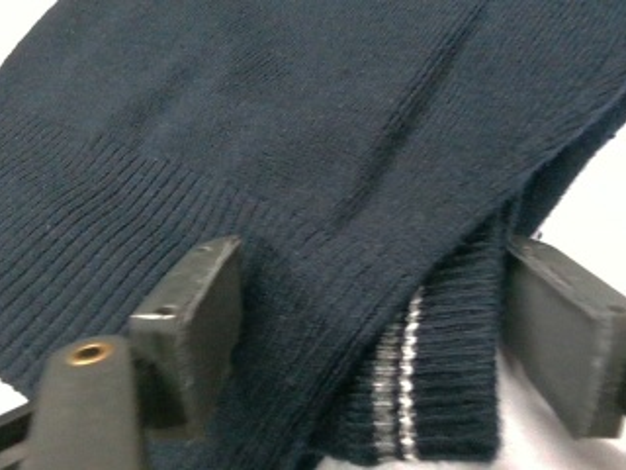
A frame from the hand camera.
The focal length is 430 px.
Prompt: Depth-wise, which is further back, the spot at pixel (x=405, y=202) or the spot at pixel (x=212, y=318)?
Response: The spot at pixel (x=405, y=202)

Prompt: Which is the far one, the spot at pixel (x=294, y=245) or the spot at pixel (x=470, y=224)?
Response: The spot at pixel (x=294, y=245)

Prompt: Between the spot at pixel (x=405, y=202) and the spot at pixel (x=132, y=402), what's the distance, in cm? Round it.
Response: 8 cm

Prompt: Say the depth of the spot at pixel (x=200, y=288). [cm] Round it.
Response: 7 cm

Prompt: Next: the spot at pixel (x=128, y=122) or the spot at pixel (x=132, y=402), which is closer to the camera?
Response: The spot at pixel (x=132, y=402)

